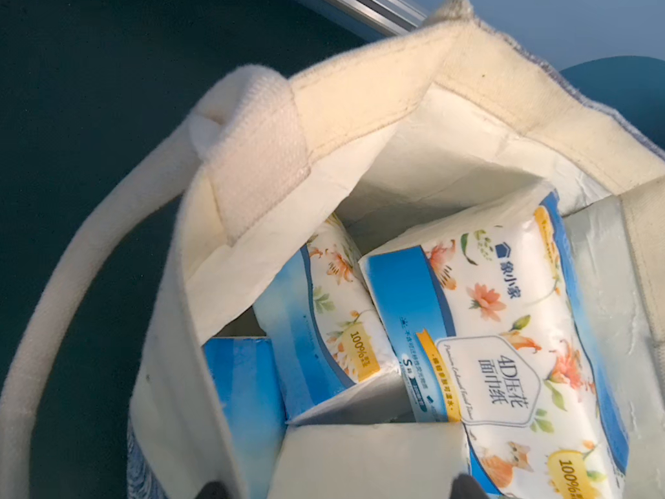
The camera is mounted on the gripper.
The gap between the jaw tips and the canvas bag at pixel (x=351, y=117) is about 10.4 cm.
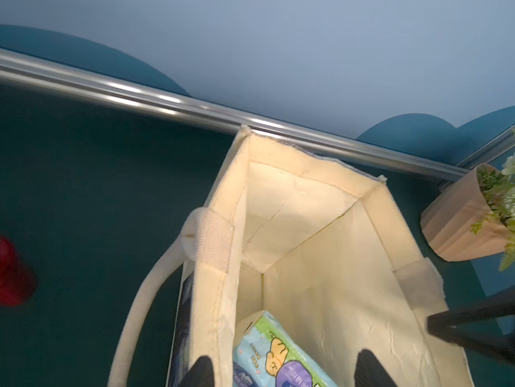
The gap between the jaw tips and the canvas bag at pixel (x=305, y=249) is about 29.4 cm.
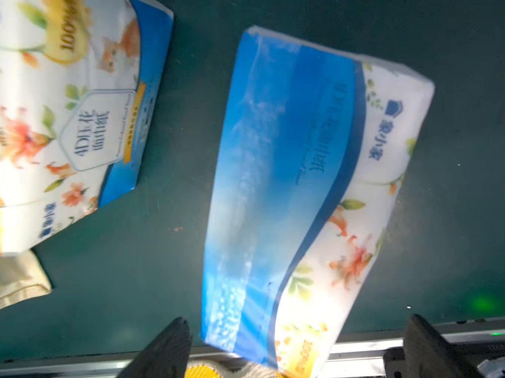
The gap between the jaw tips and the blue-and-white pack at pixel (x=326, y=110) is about 7.9 cm.
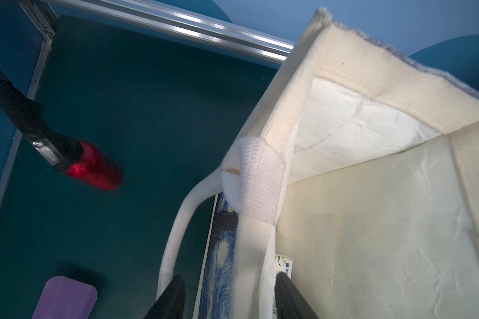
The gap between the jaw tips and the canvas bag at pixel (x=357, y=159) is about 18.3 cm.
